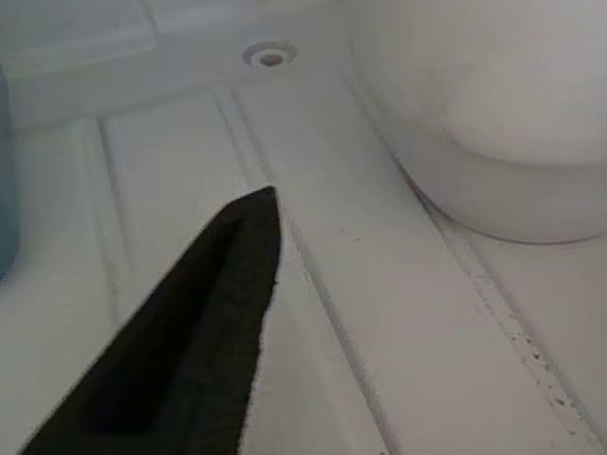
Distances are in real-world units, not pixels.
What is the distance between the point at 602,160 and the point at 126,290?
9.9cm

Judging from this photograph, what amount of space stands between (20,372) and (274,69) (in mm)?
103

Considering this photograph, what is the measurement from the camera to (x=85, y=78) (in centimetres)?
22.1

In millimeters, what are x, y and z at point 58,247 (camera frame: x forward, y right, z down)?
(176, -51, 4)

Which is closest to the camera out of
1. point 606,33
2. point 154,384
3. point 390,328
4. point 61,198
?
point 154,384

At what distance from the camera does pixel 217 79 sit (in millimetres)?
214

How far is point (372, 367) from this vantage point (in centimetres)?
14.1

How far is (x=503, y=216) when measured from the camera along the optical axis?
152mm

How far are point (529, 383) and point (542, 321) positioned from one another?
15 millimetres

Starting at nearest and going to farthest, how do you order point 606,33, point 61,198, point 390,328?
1. point 606,33
2. point 390,328
3. point 61,198

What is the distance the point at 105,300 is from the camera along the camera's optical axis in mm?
163

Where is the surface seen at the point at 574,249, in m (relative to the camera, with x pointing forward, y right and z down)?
(0.153, 0.058, 0.005)

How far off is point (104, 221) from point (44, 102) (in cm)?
5.3

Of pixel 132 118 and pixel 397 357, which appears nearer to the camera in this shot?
pixel 397 357

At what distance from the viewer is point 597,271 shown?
14.8cm

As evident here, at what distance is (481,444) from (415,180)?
0.066 metres

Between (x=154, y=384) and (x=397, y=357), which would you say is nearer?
(x=154, y=384)

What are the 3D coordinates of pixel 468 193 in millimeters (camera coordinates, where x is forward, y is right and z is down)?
(152, 34, -7)

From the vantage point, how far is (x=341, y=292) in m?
0.155

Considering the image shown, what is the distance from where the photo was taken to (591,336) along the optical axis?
0.451ft

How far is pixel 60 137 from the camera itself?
0.204 meters

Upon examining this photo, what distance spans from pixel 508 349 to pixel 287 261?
0.051 metres

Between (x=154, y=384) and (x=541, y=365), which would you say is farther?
(x=541, y=365)
